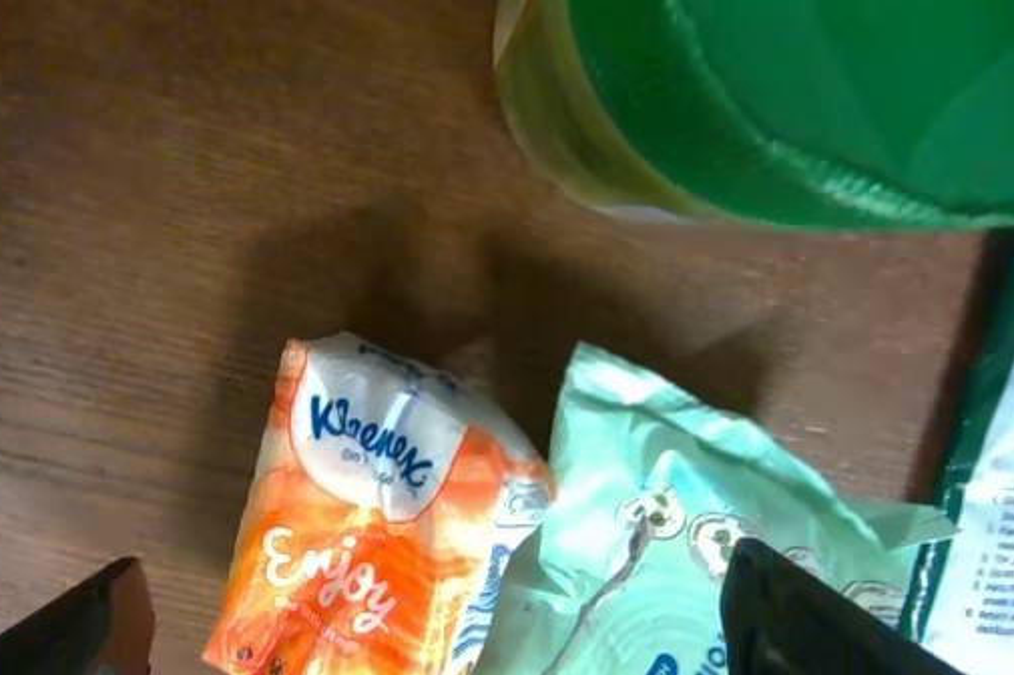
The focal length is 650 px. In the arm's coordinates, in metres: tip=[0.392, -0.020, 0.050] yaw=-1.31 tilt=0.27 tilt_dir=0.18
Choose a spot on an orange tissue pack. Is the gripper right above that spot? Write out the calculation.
Orange tissue pack: at (370, 533)
Where the gripper would land: (412, 513)
Offset right in the picture: about -0.008 m
Offset up in the picture: about -0.006 m
Picture right, in the arm's axes = (cos(yaw), sin(yaw)) = (cos(-1.31), sin(-1.31)) = (0.258, -0.966)
Picture up, in the arm's axes = (-sin(yaw), cos(yaw)) = (0.966, 0.258)
Move = offset right * picture right + offset up * picture up = -0.008 * (0.258, -0.966) + (-0.006) * (0.966, 0.258) = (-0.008, 0.006) m
Goal = tip + move = (0.392, -0.020) + (-0.008, 0.006) = (0.384, -0.014) m
Length of the move = sqrt((-0.008)^2 + 0.006^2) = 0.010 m
Lined up (within 0.02 m)? 0.010 < 0.02, so yes
